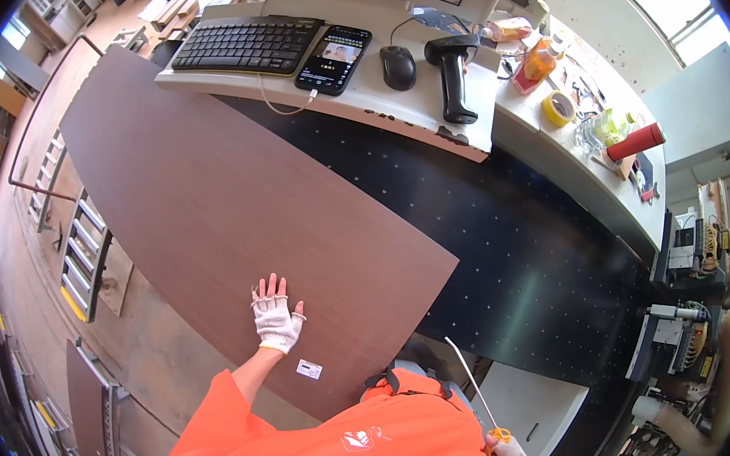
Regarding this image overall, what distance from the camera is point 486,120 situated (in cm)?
38.2

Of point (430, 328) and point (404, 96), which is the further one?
point (430, 328)

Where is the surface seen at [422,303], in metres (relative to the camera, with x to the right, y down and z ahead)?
(0.145, 0.189, 0.654)

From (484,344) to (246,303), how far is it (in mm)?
654

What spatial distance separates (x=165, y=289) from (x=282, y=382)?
0.406 metres

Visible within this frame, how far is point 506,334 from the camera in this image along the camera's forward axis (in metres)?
0.670

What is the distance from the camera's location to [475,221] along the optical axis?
70.4 centimetres

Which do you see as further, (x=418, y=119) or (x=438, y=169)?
(x=438, y=169)

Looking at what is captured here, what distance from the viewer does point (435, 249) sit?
26.44 inches

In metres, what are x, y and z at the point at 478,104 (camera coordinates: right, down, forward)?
(0.187, -0.206, 0.388)

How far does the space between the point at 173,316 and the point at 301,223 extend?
138.0cm

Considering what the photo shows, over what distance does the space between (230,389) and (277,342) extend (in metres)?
0.269

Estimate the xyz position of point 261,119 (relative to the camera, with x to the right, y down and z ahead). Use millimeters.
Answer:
(-298, -315, 700)

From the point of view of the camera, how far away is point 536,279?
2.258 feet

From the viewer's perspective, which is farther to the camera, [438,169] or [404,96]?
[438,169]

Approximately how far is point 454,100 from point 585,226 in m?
0.784

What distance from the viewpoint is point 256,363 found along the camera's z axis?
49.1 cm

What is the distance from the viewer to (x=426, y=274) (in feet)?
2.171

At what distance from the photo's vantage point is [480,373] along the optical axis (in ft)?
4.646

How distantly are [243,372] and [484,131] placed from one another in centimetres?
63.4

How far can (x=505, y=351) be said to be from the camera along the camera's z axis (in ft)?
2.171
